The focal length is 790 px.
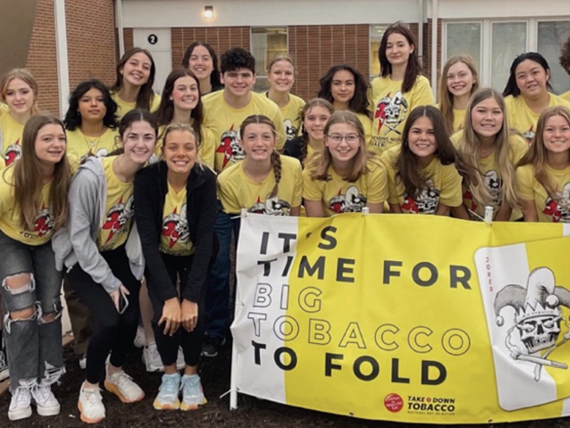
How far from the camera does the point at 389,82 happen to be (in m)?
5.78

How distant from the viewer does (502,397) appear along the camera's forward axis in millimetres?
3929

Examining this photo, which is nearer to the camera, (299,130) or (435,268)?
(435,268)

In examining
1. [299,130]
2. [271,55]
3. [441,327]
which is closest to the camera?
[441,327]

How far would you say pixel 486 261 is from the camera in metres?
4.04

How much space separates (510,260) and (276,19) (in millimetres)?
18660

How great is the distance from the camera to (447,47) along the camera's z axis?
21349mm

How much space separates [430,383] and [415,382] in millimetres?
76

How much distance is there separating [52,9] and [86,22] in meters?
2.03

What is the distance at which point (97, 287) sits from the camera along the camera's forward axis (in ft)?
14.0

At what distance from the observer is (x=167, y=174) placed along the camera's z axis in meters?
4.30

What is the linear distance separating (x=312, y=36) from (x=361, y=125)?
58.3 feet

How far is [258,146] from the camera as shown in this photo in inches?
177

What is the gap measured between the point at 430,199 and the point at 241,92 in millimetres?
1620

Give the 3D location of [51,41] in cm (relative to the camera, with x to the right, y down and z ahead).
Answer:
(-532, -393, 1812)

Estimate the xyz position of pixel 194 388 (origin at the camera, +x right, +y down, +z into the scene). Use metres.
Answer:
(-0.51, 0.98, 4.43)

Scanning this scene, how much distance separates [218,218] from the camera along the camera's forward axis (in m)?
4.99

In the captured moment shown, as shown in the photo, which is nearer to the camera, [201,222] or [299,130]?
[201,222]

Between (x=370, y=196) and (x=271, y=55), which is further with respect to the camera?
(x=271, y=55)

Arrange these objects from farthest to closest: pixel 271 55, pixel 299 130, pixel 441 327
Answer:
pixel 271 55, pixel 299 130, pixel 441 327

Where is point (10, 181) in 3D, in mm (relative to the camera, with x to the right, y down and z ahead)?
(-1421, -171, 4120)

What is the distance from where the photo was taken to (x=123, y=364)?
5.14 m

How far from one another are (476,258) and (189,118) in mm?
2221
